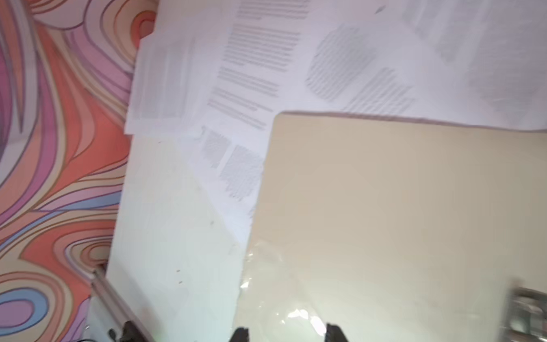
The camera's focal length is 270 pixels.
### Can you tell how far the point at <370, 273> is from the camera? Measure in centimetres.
26.0 cm

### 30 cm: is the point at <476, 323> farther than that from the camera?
no

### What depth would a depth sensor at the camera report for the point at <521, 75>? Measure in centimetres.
20.8 cm

